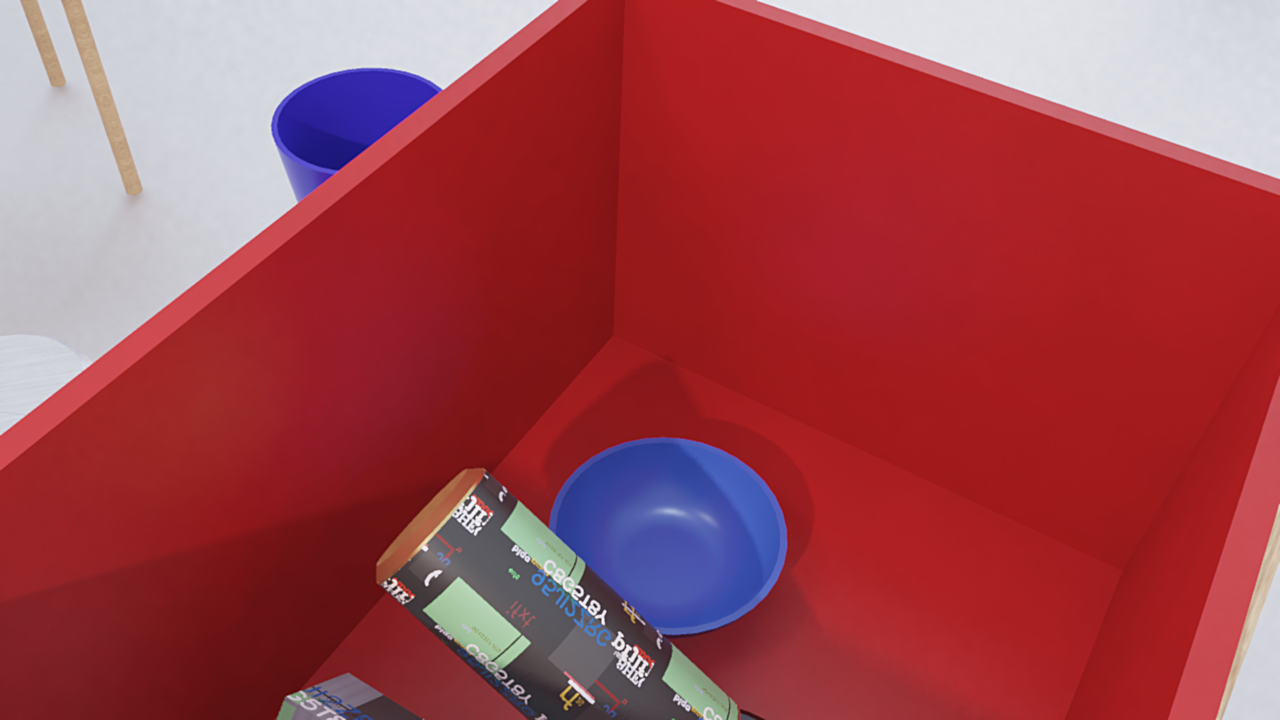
Q1. Depth-wise, which is further back, pixel (475, 149) or pixel (858, 537)?
A1. Pixel (858, 537)

Q2. Determine whether pixel (695, 654) or pixel (36, 5) is closer to the camera.
A2. Pixel (695, 654)

Q3. From where this photo was taken, how far away is the bowl at (675, 531)? Answer in m. A rough figure will do.
A3. 0.57 m

Q4. distance the bowl at (675, 531) and pixel (590, 385)
Answer in m. A rough figure will do.
A4. 0.10 m

Q5. How far are pixel (81, 360) and pixel (695, 654) from each other? Answer in m. A rough figure will do.
A5. 0.28 m

Q6. Report the point-to-point distance between pixel (827, 6) and pixel (858, 537). Answer in m. A rough figure will do.
A6. 2.19 m

